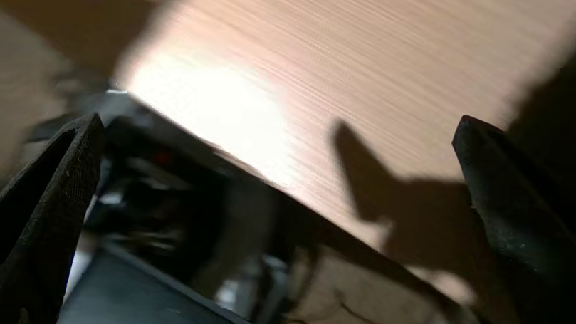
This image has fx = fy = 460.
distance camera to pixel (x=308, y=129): 275 millimetres
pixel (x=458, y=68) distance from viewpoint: 266 millimetres
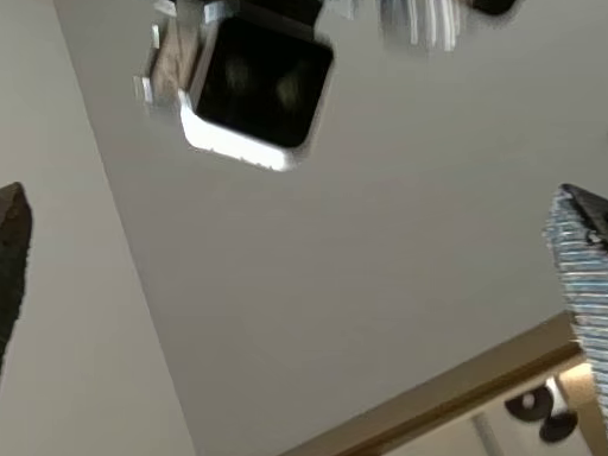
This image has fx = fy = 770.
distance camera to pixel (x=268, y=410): 1941 millimetres
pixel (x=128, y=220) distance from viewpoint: 2330 millimetres
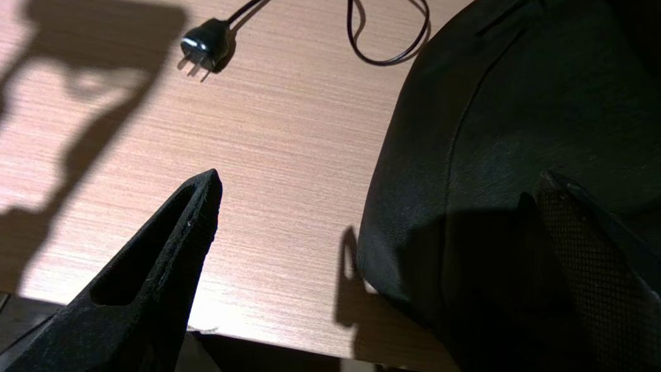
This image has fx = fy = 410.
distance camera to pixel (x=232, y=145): 317 millimetres
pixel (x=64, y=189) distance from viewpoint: 297 millimetres
